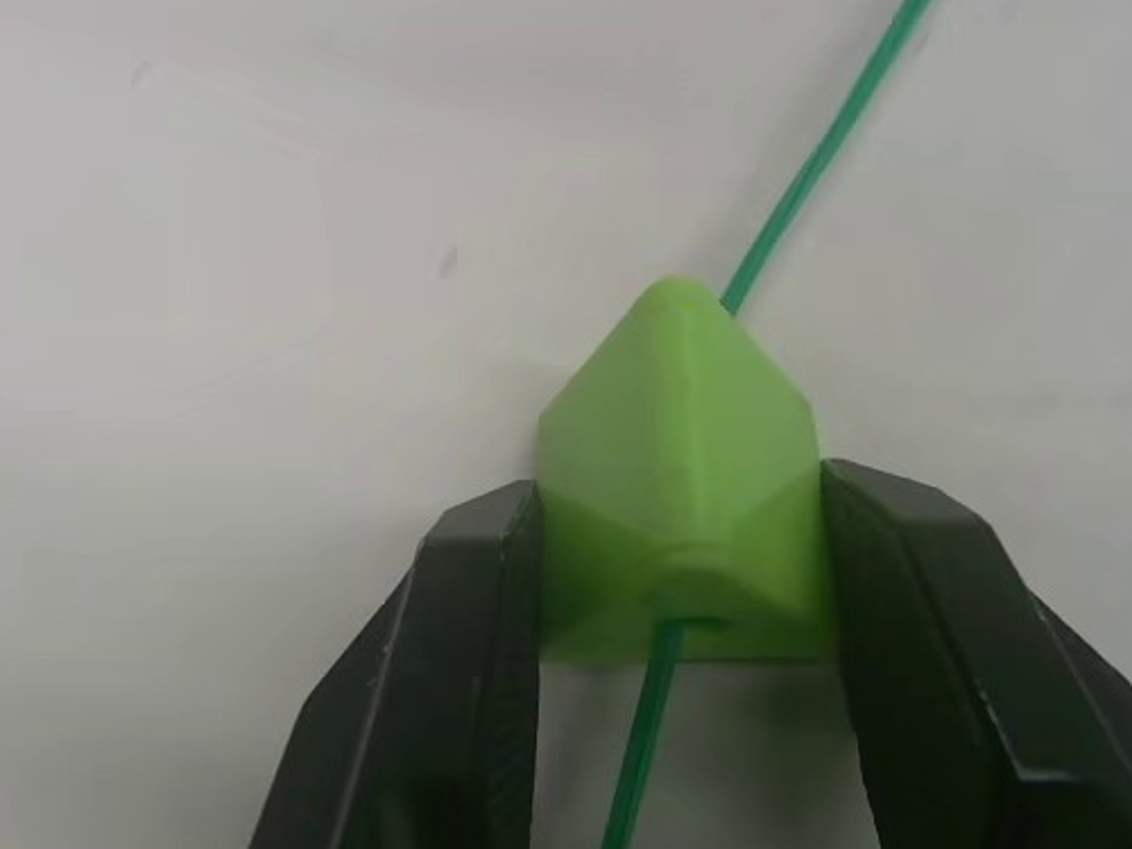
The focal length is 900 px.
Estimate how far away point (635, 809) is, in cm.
8.9
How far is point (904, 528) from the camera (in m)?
0.072
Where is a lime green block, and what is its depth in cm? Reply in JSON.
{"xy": [684, 483], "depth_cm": 7.9}
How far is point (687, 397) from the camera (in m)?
0.082
